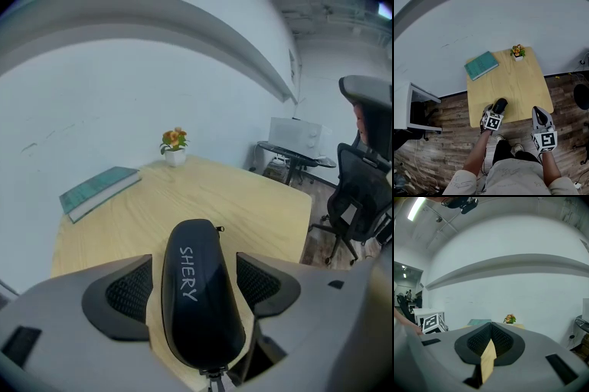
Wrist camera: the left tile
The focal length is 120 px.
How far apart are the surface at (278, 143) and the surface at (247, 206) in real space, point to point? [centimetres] Roughly 93.8 cm.
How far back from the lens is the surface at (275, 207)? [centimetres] 24.5 cm from the camera.
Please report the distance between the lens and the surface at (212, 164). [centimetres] Close to 47.5 cm.
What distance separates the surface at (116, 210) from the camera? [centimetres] I'd estimate 25.5 cm.
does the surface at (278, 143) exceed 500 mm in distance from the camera Yes.
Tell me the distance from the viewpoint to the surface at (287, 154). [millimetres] Looks like 703 mm.
